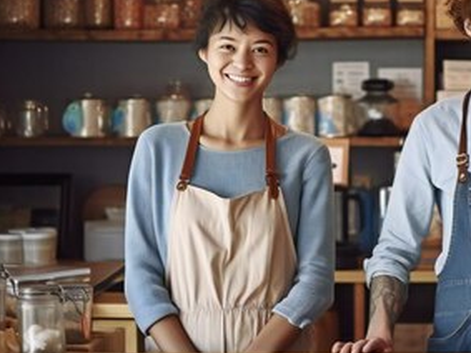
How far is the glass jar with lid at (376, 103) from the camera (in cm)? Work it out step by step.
Opposite edges: (379, 77), (379, 136)
Real size ≈ 22.1 cm
Size in the image = 136 - 77 = 59 px
Focal length ≈ 1430 px
Depth = focal length * real size / size in the image = 1430 * 22.1 / 59 = 535.6 cm
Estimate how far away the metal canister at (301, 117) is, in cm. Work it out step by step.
Opposite edges: (305, 95), (305, 133)
Real size ≈ 14.2 cm
Size in the image = 133 - 95 = 38 px
Depth = focal length * real size / size in the image = 1430 * 14.2 / 38 = 534.4 cm
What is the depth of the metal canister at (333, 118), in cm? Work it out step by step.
Opposite edges: (335, 94), (335, 137)
Real size ≈ 15.9 cm
Size in the image = 137 - 94 = 43 px
Depth = focal length * real size / size in the image = 1430 * 15.9 / 43 = 528.8 cm
